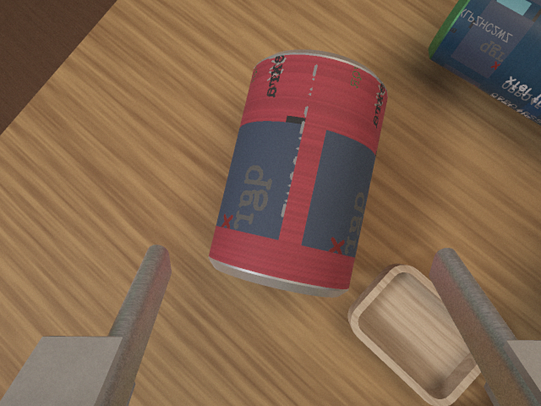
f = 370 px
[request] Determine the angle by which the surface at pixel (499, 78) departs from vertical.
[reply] 17 degrees
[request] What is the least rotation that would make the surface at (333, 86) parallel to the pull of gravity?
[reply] 75 degrees
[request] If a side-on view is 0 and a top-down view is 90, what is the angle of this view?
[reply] 80 degrees
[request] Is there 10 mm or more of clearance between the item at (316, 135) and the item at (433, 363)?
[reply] yes
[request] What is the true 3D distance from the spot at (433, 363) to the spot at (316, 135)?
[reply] 149 mm
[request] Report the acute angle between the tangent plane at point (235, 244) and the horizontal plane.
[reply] 31 degrees
